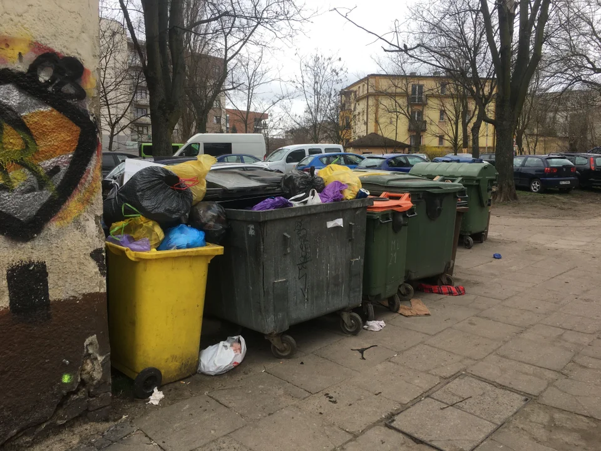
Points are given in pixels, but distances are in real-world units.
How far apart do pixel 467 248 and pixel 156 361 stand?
21.6 ft

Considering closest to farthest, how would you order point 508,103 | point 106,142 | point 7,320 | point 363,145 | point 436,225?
point 7,320 → point 436,225 → point 508,103 → point 106,142 → point 363,145

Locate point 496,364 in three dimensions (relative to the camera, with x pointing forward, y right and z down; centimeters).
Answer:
(394, 158, 112)

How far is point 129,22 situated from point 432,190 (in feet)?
31.7

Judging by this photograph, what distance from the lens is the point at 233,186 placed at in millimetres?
4207

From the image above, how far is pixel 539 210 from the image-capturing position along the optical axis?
47.4 feet

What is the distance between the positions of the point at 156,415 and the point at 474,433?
2.00 m

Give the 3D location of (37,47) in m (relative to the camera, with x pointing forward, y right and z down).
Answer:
(2.75, -1.48, -1.00)

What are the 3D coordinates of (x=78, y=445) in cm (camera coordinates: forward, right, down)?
(285, -129, 128)

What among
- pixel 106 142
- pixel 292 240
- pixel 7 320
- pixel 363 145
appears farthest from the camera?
pixel 363 145

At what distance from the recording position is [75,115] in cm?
295

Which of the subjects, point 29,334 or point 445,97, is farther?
point 445,97

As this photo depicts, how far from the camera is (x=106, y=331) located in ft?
10.3

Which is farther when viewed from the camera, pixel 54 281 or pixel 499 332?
pixel 499 332

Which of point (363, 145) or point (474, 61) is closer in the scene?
point (474, 61)

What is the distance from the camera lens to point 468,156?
26.0 m

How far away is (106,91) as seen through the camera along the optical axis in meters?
21.2

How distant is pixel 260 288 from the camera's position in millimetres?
3826

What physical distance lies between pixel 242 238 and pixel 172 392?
48.2 inches

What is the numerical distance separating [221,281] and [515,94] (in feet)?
44.9

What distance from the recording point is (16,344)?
2684 millimetres

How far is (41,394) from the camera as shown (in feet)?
9.16

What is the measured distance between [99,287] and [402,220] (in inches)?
123
